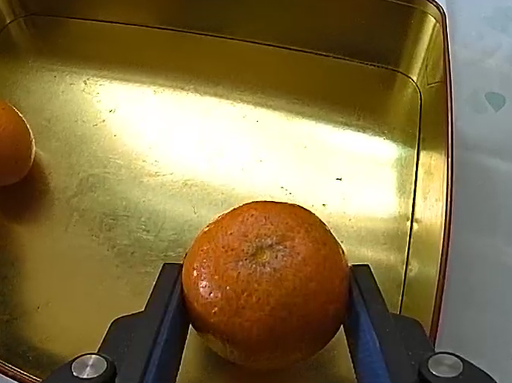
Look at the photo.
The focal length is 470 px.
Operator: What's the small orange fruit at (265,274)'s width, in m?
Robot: 0.038 m
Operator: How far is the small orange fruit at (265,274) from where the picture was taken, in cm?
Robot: 10.0 cm
